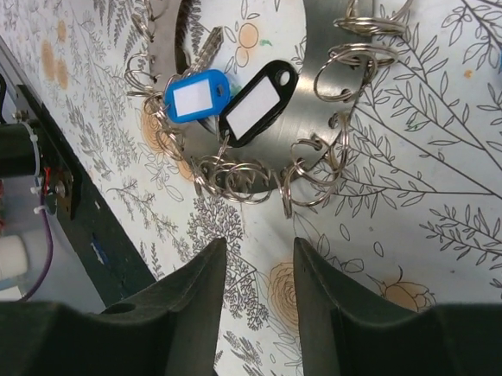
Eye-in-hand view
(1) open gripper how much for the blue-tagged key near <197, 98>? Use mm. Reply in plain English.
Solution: The width across the blue-tagged key near <197, 98> works out to 23 mm.
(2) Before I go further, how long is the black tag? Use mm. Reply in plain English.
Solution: The span of the black tag along its longest direction is 44 mm.
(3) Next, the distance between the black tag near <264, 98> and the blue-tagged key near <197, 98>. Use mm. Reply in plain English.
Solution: The distance of the black tag near <264, 98> from the blue-tagged key near <197, 98> is about 42 mm.
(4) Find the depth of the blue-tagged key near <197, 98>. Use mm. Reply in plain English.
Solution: The estimated depth of the blue-tagged key near <197, 98> from the camera is 175 mm.
